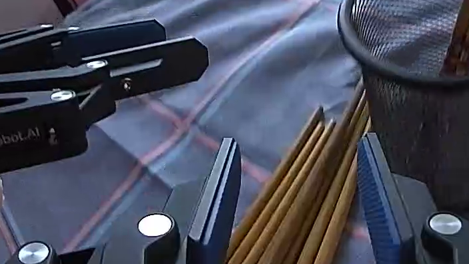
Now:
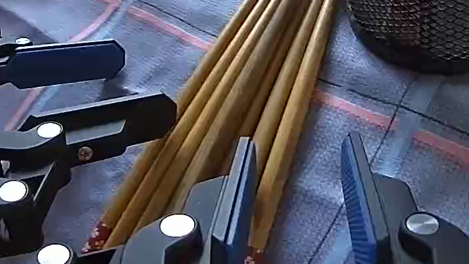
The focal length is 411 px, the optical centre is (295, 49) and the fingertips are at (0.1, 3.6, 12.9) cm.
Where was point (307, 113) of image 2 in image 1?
[340, 241]
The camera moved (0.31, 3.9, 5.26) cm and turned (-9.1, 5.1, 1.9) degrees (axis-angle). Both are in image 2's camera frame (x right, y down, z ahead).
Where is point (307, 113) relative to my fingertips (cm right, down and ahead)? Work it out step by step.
In image 1: (340, 241)
Lens distortion: too large to triangulate
Depth ≈ 14.7 cm
Right of the camera = (x - centre x) * depth / focal length = (307 - 295) * 14.7 / 411 = 0.4 cm
Down from the camera = (y - centre y) * depth / focal length = (113 - 49) * 14.7 / 411 = 2.3 cm
Offset = (right, down, depth) - fingertips = (0.4, 2.3, 14.7) - (0.1, 3.6, 12.9) = (0.3, -1.3, 1.8) cm
Between the fingers? no
